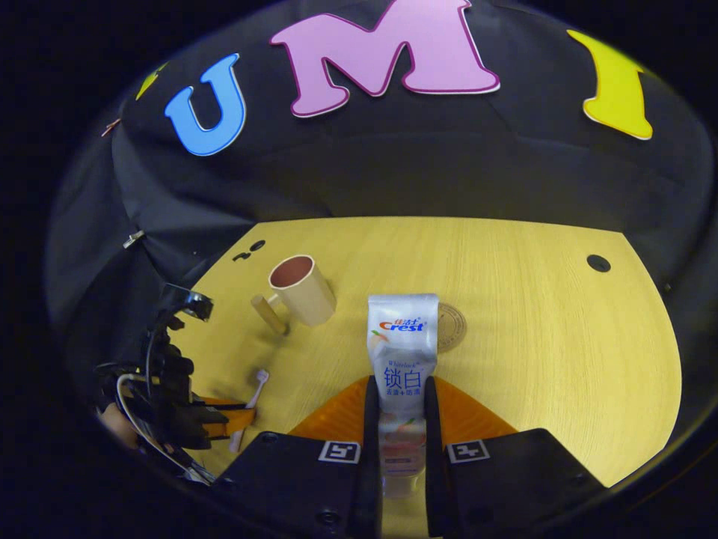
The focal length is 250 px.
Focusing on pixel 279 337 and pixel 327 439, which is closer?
pixel 327 439

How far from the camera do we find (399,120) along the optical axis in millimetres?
346

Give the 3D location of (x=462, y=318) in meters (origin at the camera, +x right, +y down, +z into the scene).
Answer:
(0.144, 0.079, 0.308)

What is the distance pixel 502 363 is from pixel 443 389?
0.192 meters

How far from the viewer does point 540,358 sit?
22.0 centimetres

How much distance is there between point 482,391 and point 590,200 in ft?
1.549

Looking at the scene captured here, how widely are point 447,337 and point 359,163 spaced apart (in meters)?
0.409

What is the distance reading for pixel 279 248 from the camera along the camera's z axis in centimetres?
62.8

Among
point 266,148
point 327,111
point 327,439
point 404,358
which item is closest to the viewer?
point 327,439

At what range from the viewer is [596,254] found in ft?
1.006

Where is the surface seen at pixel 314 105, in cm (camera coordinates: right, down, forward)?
(-10.0, -34.5, 34.5)

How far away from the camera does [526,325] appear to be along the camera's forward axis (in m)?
0.266

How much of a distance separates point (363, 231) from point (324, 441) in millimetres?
533

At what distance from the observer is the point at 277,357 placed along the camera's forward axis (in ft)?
1.114

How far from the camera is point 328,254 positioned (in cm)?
53.9

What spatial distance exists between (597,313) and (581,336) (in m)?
0.065

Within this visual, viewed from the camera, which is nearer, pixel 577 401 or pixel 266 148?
pixel 577 401

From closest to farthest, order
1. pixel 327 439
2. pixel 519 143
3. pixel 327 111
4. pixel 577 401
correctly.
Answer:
pixel 327 439, pixel 577 401, pixel 519 143, pixel 327 111

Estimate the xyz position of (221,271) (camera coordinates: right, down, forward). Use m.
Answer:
(-0.418, 0.003, 0.638)

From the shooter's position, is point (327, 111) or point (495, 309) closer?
point (495, 309)

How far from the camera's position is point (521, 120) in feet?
0.838

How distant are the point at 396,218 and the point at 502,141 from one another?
1.084 feet

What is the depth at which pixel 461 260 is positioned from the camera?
0.407 m
